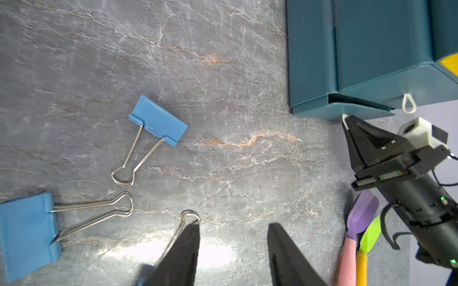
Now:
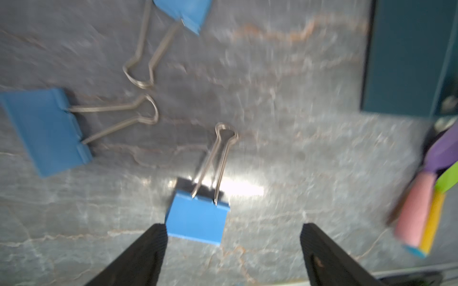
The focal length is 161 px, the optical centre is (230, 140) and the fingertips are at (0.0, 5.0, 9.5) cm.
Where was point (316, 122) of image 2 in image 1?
[263, 204]
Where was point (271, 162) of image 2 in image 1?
[228, 241]
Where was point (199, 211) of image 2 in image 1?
out of view
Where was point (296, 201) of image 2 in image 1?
[250, 277]
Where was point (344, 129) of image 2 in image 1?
[284, 207]
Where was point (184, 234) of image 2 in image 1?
out of view
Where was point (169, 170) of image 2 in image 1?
[134, 259]
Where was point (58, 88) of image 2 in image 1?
[48, 192]
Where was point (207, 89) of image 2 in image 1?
[177, 184]
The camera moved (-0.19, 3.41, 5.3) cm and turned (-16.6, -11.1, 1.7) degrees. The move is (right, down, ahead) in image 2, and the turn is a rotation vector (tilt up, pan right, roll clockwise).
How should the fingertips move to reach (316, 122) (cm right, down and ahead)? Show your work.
Match in image 1: (263, 204)
Lens distortion: small, but non-square pixels can throw off triangulation
Depth: about 17.7 cm
Right of the camera = (x - centre x) * depth / focal length = (316 - 230) * 17.7 / 161 = 9.5 cm
Down from the camera = (y - centre y) * depth / focal length = (122 - 140) * 17.7 / 161 = -2.0 cm
From the fingertips = (right, down, depth) - fingertips = (9.5, -2.0, 17.7) - (0.0, 5.0, 9.5) = (9.5, -7.0, 8.2) cm
Would closing now pinch that exact spot? no
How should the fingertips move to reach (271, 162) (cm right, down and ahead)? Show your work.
Match in image 1: (228, 241)
Lens distortion: small, but non-square pixels can throw off triangulation
Depth: about 17.1 cm
Right of the camera: about 4.4 cm
Down from the camera: about 2.1 cm
From the fingertips = (right, down, depth) - fingertips = (4.4, 2.1, 17.1) - (0.0, 5.0, 9.5) = (4.4, -2.9, 7.6) cm
Would closing now pinch that exact spot? no
